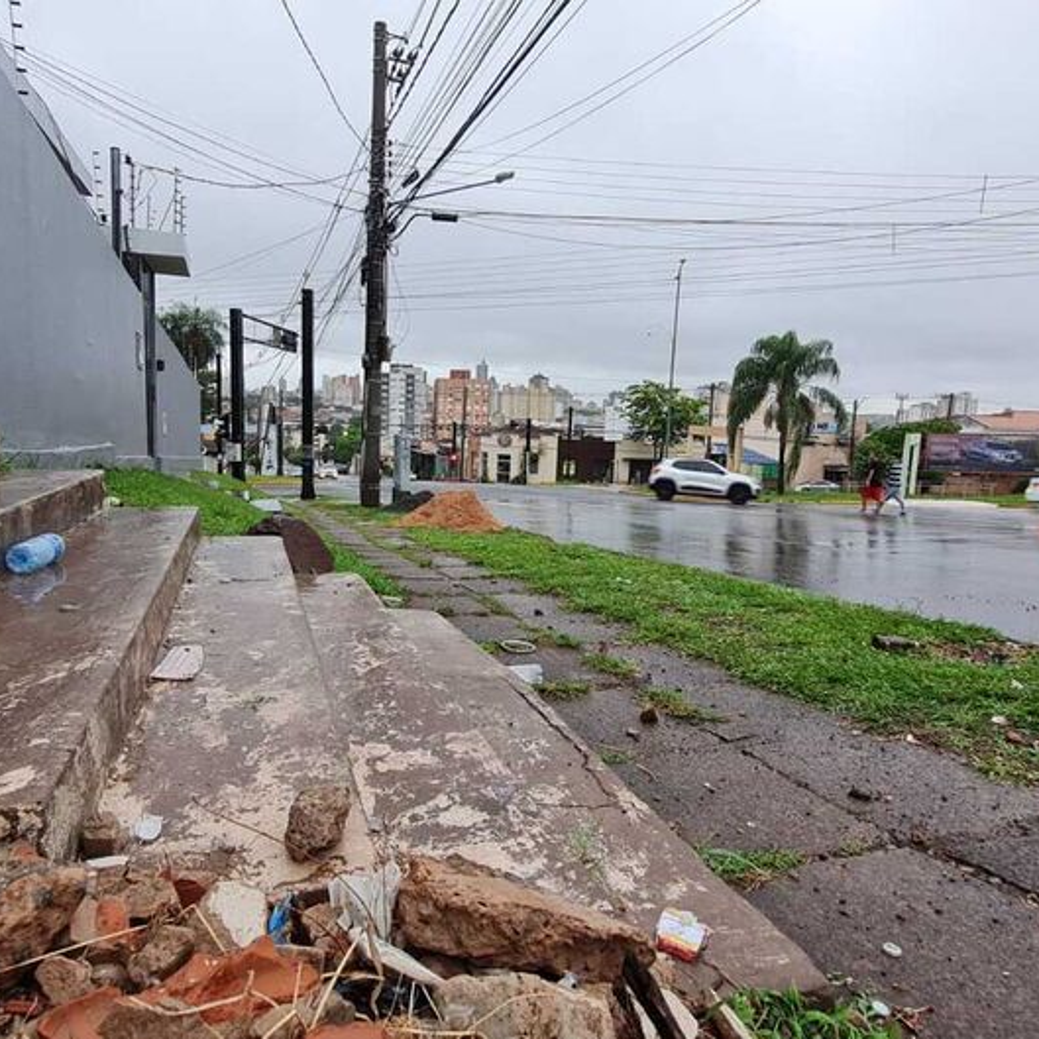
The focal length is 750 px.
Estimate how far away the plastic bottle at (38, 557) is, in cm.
270.9
